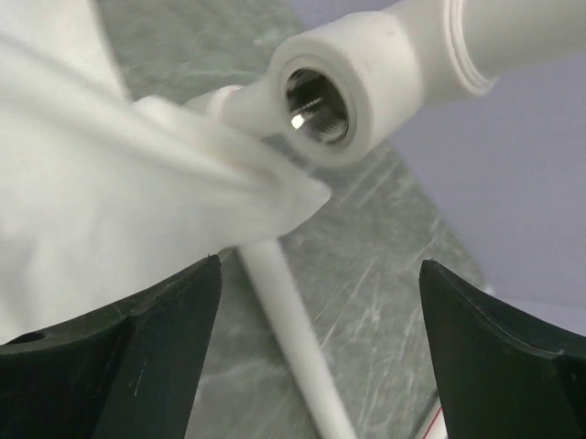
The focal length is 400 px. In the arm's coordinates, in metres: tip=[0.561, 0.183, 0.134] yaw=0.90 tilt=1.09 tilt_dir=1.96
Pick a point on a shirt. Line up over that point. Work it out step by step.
Shirt: pixel (48, 183)
Spot straight below the gripper: (188, 251)
Error right in the image ≈ -0.069 m
Error up in the image ≈ 0.035 m
Image right, in the arm's axes = (cos(yaw), sin(yaw)) = (cos(0.90), sin(0.90)) = (0.622, 0.783)
Image up, in the arm's axes = (-sin(yaw), cos(yaw)) = (-0.783, 0.622)
Move = error right × image right + error up × image up = -0.069 × (0.622, 0.783) + 0.035 × (-0.783, 0.622) = (-0.070, -0.032) m
Target = tip + move = (0.561, 0.183) + (-0.070, -0.032) = (0.491, 0.151) m
Length of the move = √((-0.070)² + (-0.032)²) = 0.077 m
Lined up already (within 0.02 m)? 0.077 ≥ 0.02, so no
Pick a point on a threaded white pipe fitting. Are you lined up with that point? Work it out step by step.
Threaded white pipe fitting: pixel (341, 91)
Spot straight below the gripper: (188, 251)
Error right in the image ≈ -0.025 m (as if seen from straight overhead; perspective puts the point's pixel right of the landing spot)
Error up in the image ≈ 0.051 m
Image right, in the arm's axes = (cos(yaw), sin(yaw)) = (cos(0.90), sin(0.90)) = (0.622, 0.783)
Image up, in the arm's axes = (-sin(yaw), cos(yaw)) = (-0.783, 0.622)
Move = error right × image right + error up × image up = -0.025 × (0.622, 0.783) + 0.051 × (-0.783, 0.622) = (-0.055, 0.012) m
Target = tip + move = (0.561, 0.183) + (-0.055, 0.012) = (0.506, 0.195) m
Length of the move = √((-0.055)² + 0.012²) = 0.056 m
Lined up (within 0.02 m)? 0.056 ≥ 0.02, so no
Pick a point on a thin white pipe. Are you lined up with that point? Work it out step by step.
Thin white pipe: pixel (291, 329)
Spot straight below the gripper: (188, 251)
Error right in the image ≈ 0.064 m
Error up in the image ≈ -0.054 m
Image right, in the arm's axes = (cos(yaw), sin(yaw)) = (cos(0.90), sin(0.90)) = (0.622, 0.783)
Image up, in the arm's axes = (-sin(yaw), cos(yaw)) = (-0.783, 0.622)
Move = error right × image right + error up × image up = 0.064 × (0.622, 0.783) + (-0.054) × (-0.783, 0.622) = (0.082, 0.017) m
Target = tip + move = (0.561, 0.183) + (0.082, 0.017) = (0.643, 0.200) m
Length of the move = √(0.082² + 0.017²) = 0.084 m
Lined up (within 0.02 m)? 0.084 ≥ 0.02, so no
